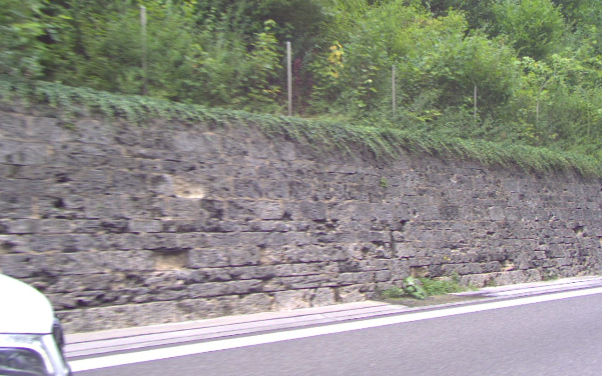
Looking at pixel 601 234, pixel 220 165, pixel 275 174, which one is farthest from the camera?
pixel 601 234

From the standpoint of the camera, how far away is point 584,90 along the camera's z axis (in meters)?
16.2

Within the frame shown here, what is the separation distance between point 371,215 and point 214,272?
323 centimetres

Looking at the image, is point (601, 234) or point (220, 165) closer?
point (220, 165)

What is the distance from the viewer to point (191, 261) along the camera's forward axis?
5.99 metres

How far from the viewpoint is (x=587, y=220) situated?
492 inches

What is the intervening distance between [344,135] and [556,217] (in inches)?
258

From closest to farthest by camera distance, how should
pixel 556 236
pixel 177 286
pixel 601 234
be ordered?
pixel 177 286 → pixel 556 236 → pixel 601 234

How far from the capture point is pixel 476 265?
9.37 metres

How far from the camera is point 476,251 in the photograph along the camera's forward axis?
957 cm

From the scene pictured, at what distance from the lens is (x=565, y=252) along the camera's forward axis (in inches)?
450

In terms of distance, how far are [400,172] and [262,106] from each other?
286 cm

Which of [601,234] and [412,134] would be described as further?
[601,234]

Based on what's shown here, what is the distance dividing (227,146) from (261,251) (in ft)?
5.17

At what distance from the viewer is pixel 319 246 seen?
729cm

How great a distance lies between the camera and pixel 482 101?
1162 cm

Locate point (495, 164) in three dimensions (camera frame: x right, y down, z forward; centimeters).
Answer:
(434, -49, 1084)

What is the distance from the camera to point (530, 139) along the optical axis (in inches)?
497

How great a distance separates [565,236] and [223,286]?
9.18 metres

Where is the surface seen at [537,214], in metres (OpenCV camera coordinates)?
(5.44, 0.61, 11.22)

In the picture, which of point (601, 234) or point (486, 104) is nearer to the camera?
point (486, 104)

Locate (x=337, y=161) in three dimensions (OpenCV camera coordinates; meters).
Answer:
(0.62, -0.43, 8.13)

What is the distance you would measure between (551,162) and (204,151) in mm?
9398
